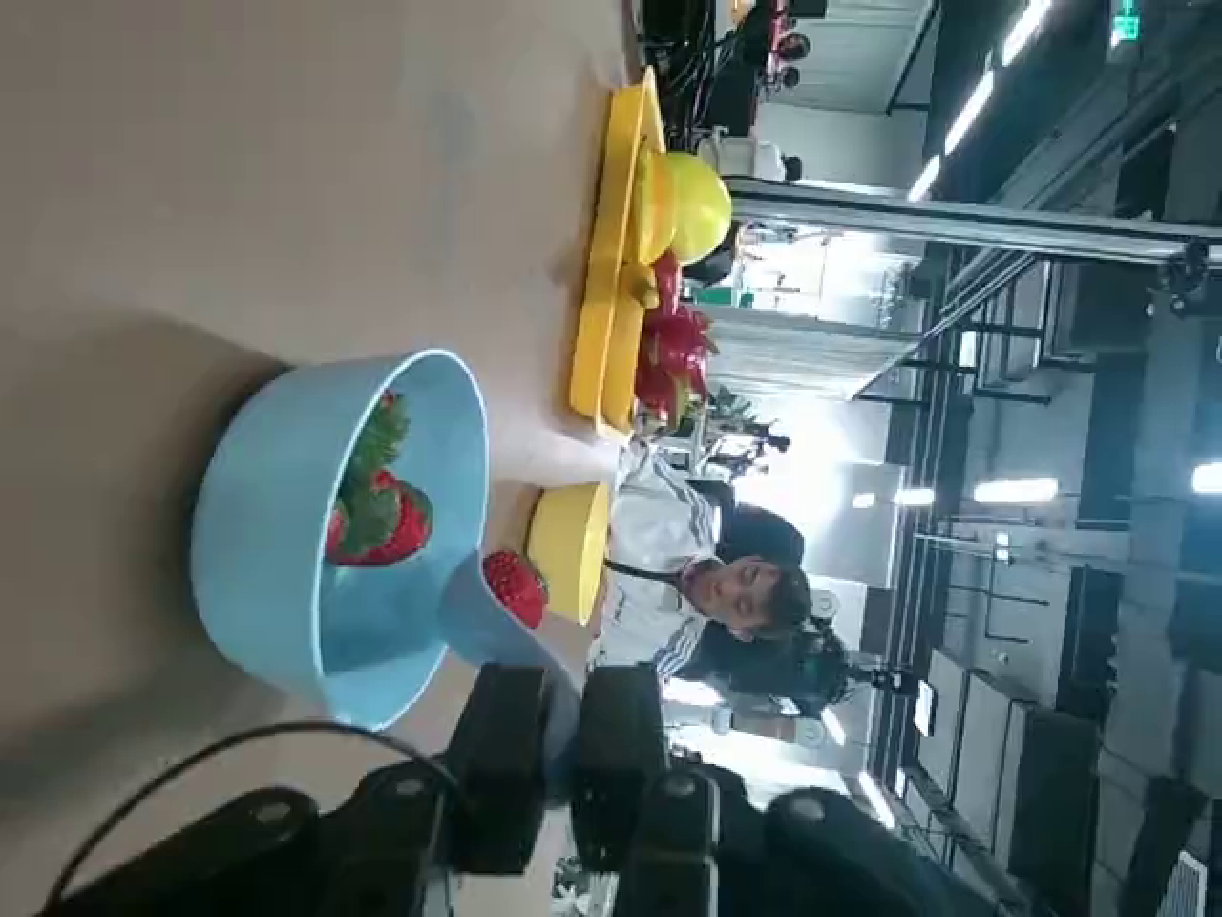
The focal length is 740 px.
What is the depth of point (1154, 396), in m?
4.079
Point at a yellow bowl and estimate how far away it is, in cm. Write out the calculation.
Location: (566, 545)
Edge pixels: (556, 612), (575, 485)
Span in pixels = √((575 - 556)² + (612 - 485)²) = 128 px
Actual span ≈ 9.9 cm
Depth = focal length · actual span / span in pixels = 740 · 9.9 / 128 = 57.2 cm
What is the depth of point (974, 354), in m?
6.238
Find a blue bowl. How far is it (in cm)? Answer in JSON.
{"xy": [346, 639], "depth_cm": 25.5}
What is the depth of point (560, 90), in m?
0.493
